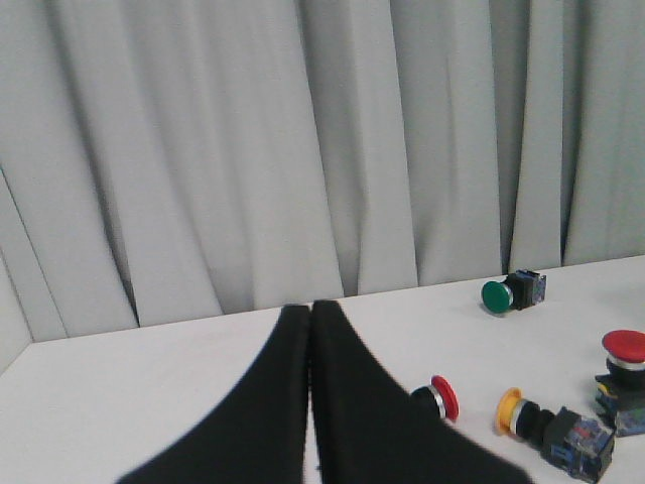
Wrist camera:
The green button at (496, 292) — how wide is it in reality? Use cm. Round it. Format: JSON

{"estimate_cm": 3}

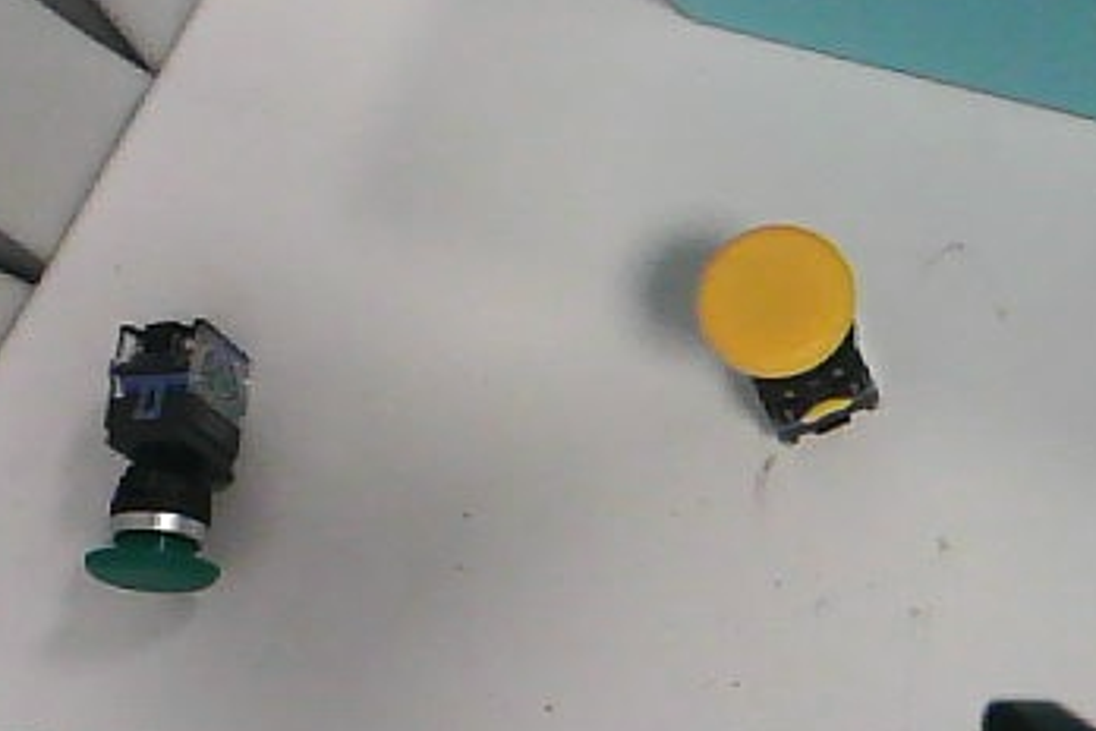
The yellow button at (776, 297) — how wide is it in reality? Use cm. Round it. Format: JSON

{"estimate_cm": 4}

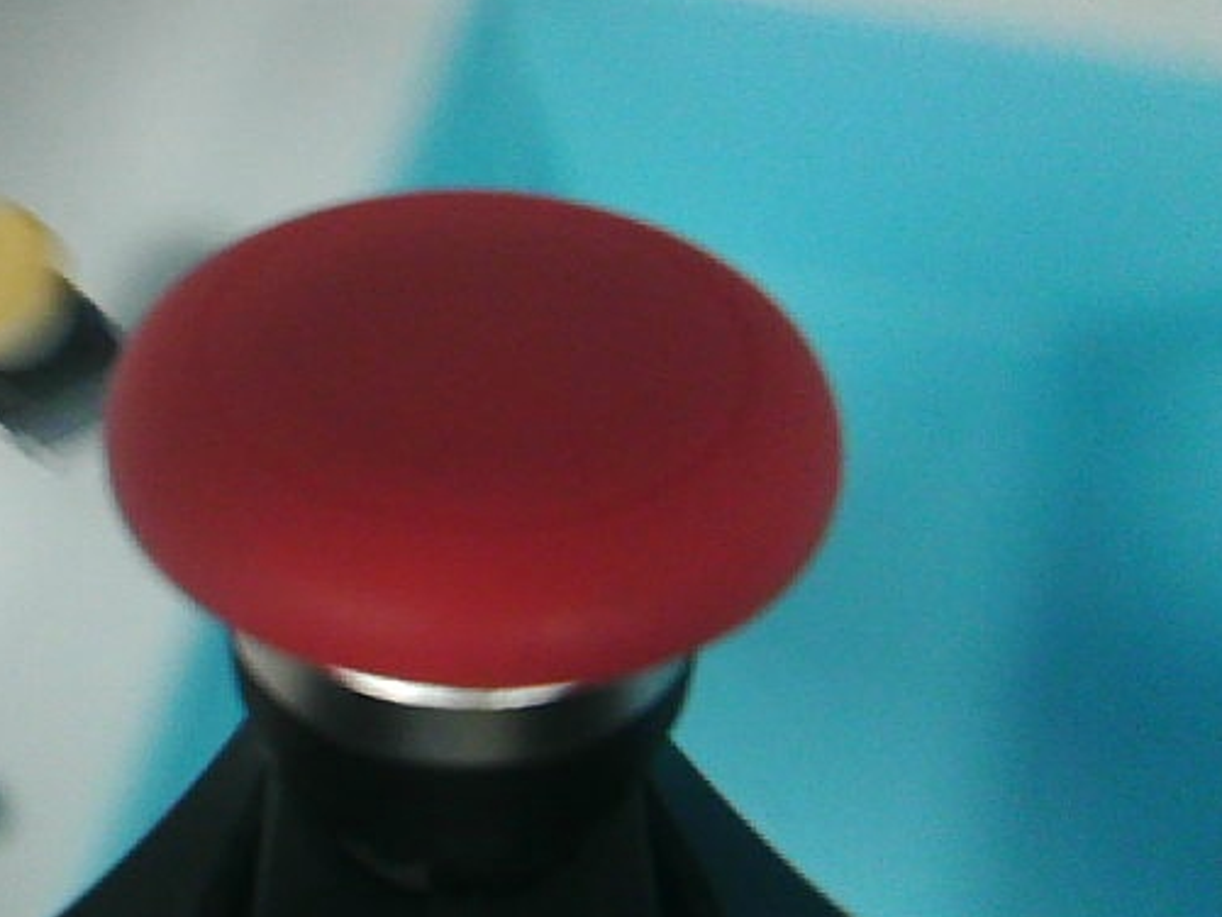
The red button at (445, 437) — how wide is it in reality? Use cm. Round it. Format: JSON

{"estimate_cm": 4}

